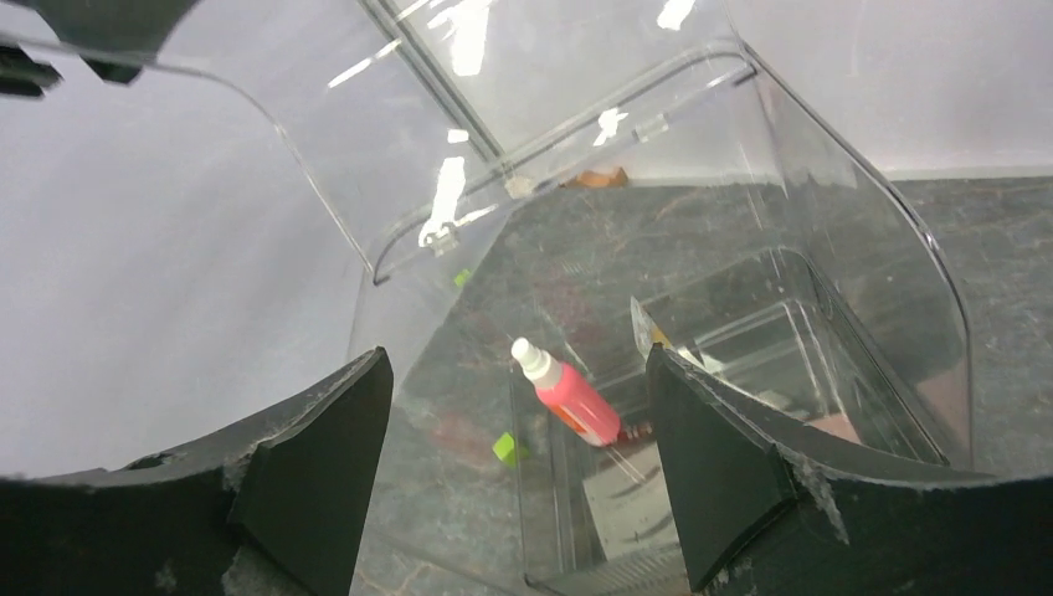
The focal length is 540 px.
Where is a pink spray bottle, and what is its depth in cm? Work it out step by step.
Location: (564, 390)
Edge pixels: (549, 407), (580, 375)
Apparent size = √((580 − 549)² + (407 − 375)²) = 45 px
Actual size ≈ 3.1 cm
Distance from the camera = focal length × actual size / apparent size = 540 × 3.1 / 45 = 37.2 cm
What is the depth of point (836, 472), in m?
0.065
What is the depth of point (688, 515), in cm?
11.3
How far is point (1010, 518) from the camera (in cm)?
4.3
